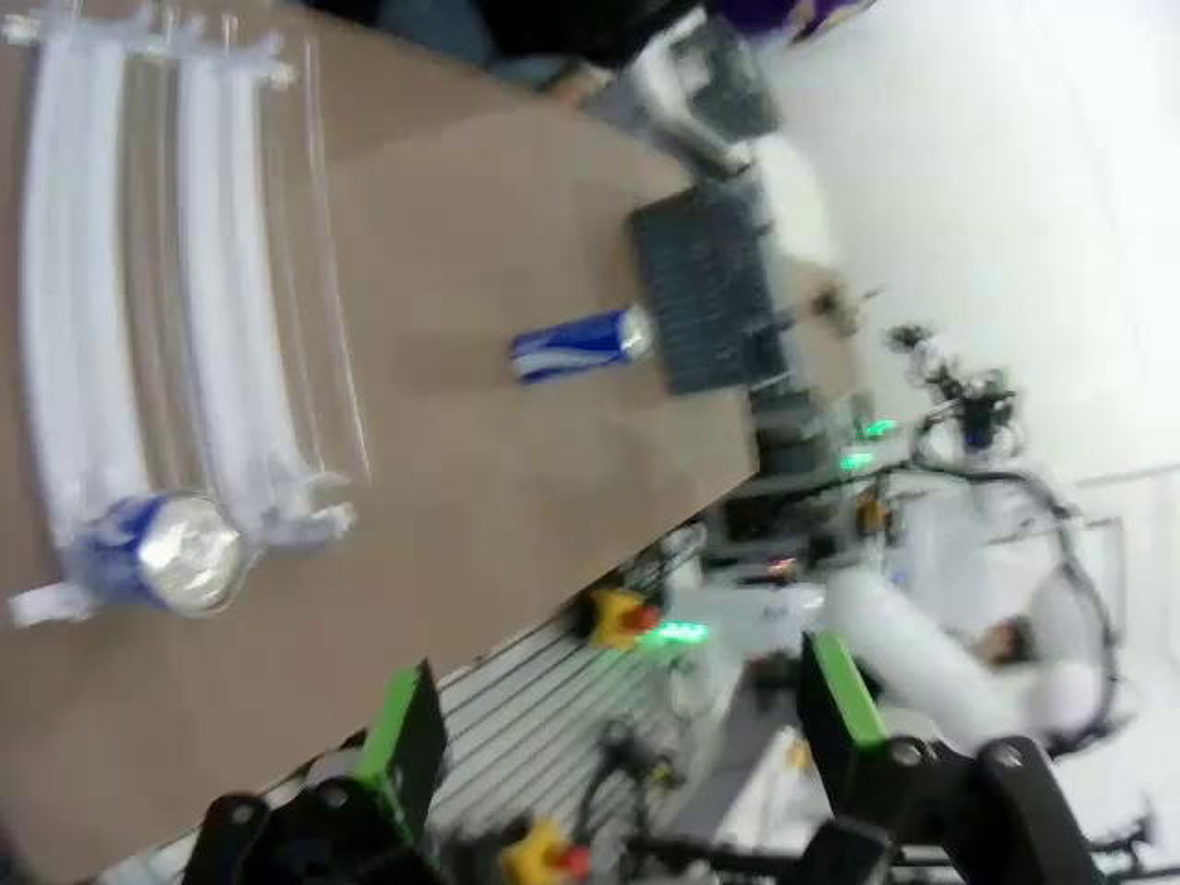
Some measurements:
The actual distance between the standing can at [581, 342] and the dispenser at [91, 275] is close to 41 centimeters.
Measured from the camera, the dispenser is 30 centimeters away.
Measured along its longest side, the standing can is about 15 centimeters.
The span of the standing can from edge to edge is 5 centimeters.
